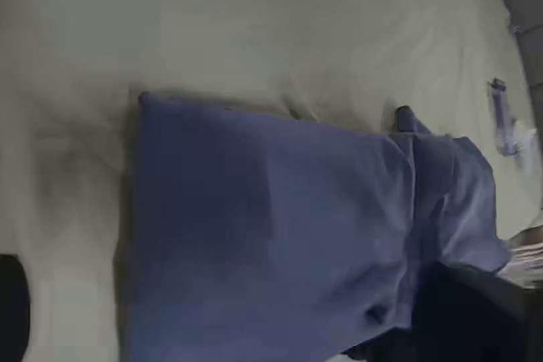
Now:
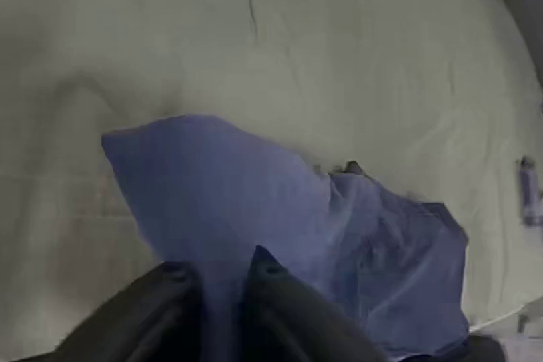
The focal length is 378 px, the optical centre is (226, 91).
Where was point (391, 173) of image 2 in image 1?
[354, 81]
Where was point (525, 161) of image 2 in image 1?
[496, 83]
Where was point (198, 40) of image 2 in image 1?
out of view
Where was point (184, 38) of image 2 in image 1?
out of view
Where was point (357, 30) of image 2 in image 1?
out of view
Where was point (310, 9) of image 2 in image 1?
out of view
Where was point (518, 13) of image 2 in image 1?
out of view
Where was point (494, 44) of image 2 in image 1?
out of view
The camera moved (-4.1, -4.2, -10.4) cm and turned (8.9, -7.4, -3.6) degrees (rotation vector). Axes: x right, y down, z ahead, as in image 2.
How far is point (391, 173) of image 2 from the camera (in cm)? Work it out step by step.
Same point in image 1: (354, 81)
Lens distortion: too large to triangulate
Estimated depth ≈ 36.8 cm
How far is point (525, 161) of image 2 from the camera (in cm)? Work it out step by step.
Same point in image 1: (496, 83)
Lens distortion: too large to triangulate
Estimated depth ≈ 68.6 cm
